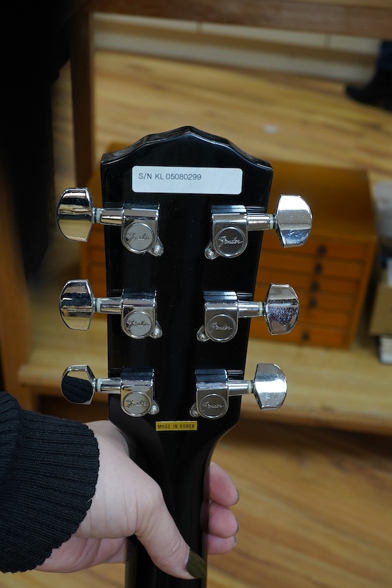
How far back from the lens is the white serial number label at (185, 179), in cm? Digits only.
45.2
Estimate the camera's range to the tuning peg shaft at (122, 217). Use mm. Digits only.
447
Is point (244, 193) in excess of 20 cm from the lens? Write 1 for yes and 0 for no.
1
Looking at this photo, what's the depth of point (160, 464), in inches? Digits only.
21.1
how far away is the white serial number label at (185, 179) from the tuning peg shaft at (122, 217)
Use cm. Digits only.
3.4
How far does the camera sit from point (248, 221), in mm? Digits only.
450
